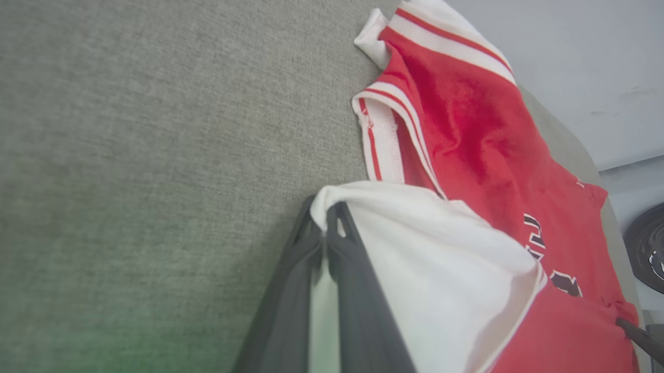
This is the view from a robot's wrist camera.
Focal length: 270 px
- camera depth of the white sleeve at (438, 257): 0.127 metres
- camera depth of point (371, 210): 0.114 metres
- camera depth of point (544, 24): 0.454 metres
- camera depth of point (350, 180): 0.129 metres
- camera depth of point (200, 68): 0.107 metres
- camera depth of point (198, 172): 0.095 metres
